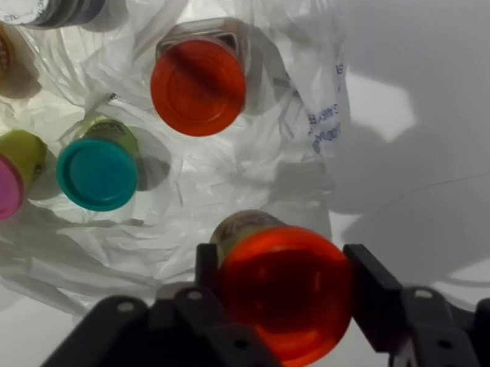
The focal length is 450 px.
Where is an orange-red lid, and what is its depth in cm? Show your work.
Location: (199, 88)
Opposite edges: (198, 39), (198, 136)
Size in pixels = 136 - 39 = 97 px
Actual size ≈ 4.3 cm
Depth = focal length * actual size / size in pixels = 450 * 4.3 / 97 = 19.9 cm
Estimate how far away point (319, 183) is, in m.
0.28
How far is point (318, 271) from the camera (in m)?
0.14
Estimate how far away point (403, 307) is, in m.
0.12
